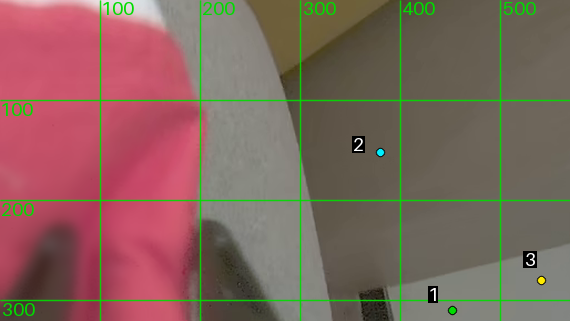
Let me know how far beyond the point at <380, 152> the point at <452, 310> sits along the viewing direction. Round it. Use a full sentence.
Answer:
The depth gap between the point at <380, 152> and the farther point at <452, 310> is 20 centimeters.
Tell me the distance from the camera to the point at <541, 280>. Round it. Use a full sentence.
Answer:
From where the picture was taken, the point at <541, 280> is about 69 centimeters away.
